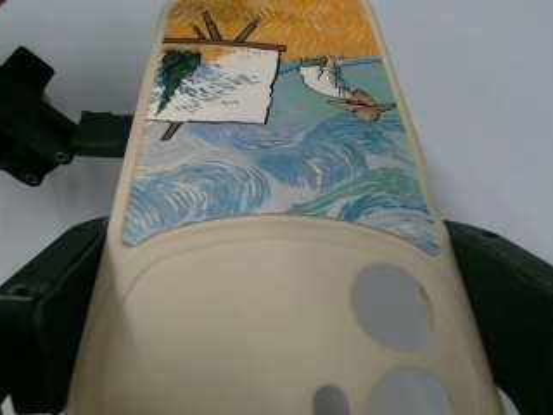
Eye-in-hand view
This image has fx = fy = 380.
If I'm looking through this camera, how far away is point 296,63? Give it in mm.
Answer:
106 millimeters
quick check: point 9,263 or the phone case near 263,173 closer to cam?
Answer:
The phone case near 263,173
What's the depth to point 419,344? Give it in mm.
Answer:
74 millimeters
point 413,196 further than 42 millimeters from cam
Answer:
Yes
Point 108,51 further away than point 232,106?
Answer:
Yes
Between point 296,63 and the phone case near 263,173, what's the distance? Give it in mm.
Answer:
40 millimeters
